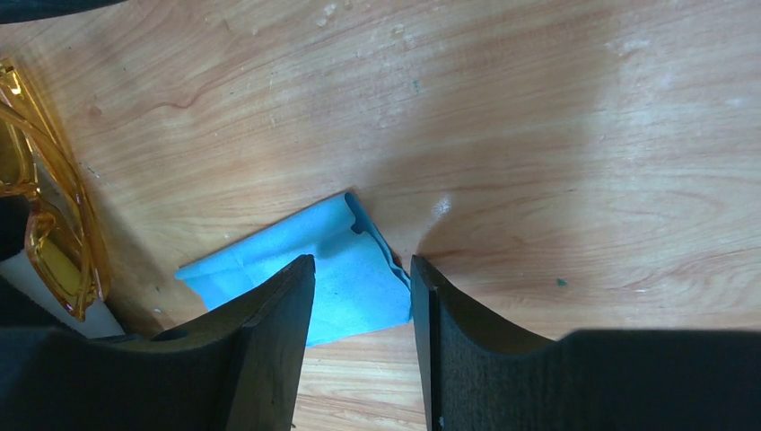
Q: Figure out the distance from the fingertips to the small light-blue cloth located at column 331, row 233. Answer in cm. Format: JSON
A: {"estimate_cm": 1.8}
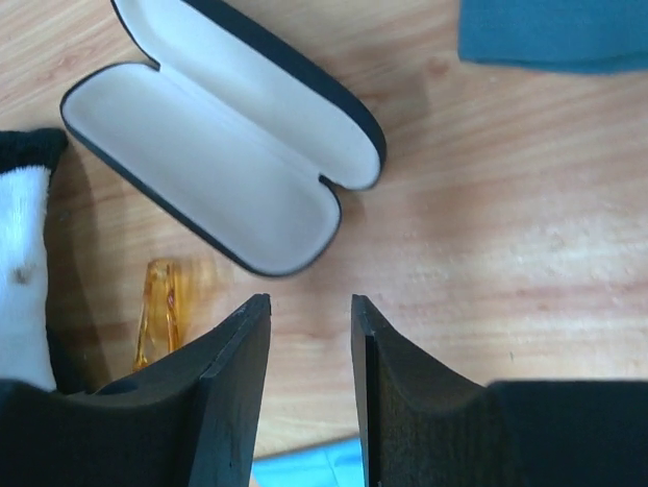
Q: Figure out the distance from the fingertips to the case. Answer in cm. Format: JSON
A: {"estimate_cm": 12.9}
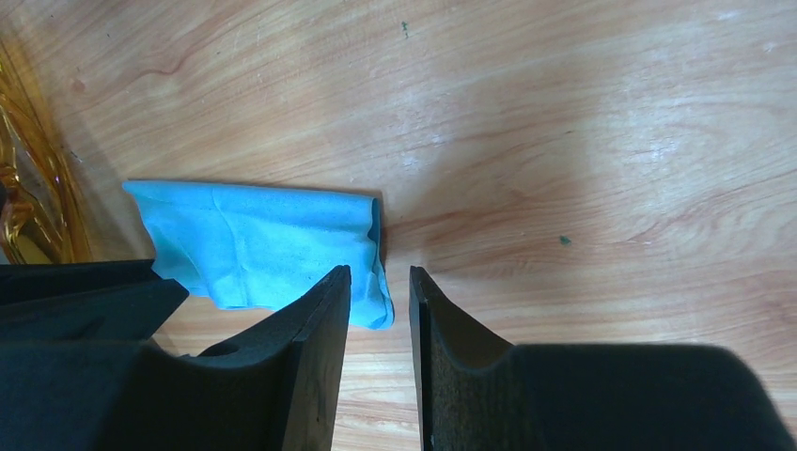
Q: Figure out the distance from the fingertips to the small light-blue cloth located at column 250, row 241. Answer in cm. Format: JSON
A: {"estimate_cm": 6.7}
